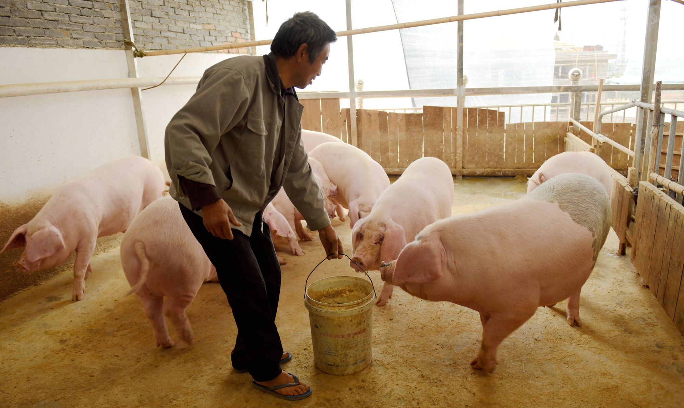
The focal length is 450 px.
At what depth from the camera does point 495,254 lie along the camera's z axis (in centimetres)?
239

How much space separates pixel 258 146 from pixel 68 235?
3090mm

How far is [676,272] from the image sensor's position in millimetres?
2908

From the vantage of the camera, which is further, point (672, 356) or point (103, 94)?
point (103, 94)

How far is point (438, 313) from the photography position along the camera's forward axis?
3455 millimetres

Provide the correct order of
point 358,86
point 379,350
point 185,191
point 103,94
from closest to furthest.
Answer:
point 185,191
point 379,350
point 103,94
point 358,86

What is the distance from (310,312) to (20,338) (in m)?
2.54

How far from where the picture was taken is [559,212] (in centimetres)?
261

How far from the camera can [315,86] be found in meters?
12.2

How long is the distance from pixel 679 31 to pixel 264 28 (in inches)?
298

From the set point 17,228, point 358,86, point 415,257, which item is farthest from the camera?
point 358,86

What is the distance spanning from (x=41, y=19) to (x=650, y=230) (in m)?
6.17

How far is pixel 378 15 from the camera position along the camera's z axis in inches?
386

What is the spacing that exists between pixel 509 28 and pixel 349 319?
7.81 meters

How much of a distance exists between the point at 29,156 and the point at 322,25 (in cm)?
411

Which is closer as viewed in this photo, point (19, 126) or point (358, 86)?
point (19, 126)

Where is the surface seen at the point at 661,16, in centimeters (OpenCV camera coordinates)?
(506, -297, 704)

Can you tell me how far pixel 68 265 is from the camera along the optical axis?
504 cm

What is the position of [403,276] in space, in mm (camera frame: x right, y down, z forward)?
(341, 399, 2459)

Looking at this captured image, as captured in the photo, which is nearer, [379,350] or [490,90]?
[379,350]

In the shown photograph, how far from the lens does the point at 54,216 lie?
4.22 meters

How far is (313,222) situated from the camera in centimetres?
275

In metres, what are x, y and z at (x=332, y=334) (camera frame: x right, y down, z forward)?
(-0.05, 0.77, 2.61)
